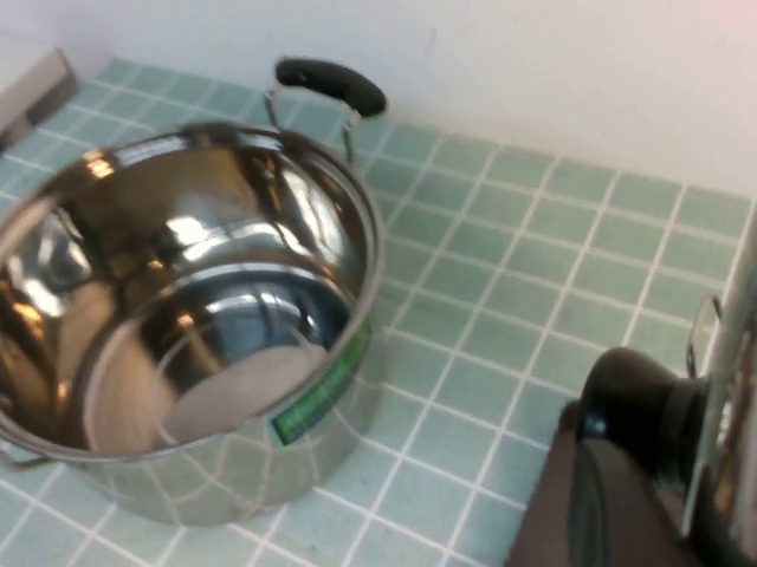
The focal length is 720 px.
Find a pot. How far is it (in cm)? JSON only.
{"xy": [191, 253], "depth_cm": 49.9}
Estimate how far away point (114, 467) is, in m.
0.317
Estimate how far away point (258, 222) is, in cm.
49.1
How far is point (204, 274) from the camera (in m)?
0.504
